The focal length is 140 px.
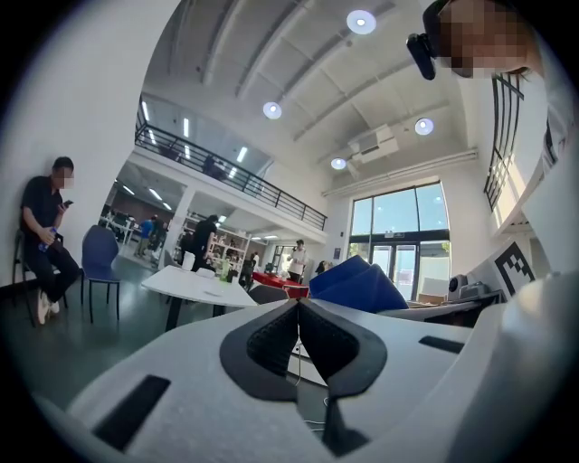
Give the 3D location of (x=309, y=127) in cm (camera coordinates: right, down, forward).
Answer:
(60.1, -401.7, 455.2)

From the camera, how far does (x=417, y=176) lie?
137.98 inches

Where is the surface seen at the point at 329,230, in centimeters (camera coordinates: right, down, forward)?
(159.0, -7.1, 604.0)

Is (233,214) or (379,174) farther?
(233,214)

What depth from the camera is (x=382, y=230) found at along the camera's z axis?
4412 millimetres

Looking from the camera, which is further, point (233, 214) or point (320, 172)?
point (320, 172)

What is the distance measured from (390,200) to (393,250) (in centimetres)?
193.2

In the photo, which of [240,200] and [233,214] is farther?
[233,214]

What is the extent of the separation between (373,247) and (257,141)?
573.1 cm

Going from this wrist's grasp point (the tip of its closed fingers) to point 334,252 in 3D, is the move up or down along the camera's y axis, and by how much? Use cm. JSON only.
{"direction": "down", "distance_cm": 80.6}

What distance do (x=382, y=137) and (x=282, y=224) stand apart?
4382 millimetres

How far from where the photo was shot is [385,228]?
4313mm

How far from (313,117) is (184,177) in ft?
15.655

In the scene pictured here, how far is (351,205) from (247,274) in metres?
4.967

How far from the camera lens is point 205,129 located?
14.984ft

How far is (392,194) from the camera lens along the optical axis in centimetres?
445.9

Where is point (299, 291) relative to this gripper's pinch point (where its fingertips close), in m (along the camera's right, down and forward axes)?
(0.094, 1.032, 2.256)

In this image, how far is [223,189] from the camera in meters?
3.600

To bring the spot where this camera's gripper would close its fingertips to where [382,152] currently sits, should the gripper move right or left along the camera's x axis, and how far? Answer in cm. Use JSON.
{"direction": "right", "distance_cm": 292.9}

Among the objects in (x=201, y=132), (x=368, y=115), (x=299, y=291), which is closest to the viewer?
(x=299, y=291)

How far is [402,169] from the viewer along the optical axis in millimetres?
3649

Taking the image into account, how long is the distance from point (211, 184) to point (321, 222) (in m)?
4.711

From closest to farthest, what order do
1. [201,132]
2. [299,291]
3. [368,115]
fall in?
1. [299,291]
2. [368,115]
3. [201,132]

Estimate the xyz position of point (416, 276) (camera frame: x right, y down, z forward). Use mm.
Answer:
(3507, 1281, 3068)

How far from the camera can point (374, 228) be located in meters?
4.683

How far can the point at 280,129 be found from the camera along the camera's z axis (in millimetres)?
4957

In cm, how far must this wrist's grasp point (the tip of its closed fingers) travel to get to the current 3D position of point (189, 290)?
91.2
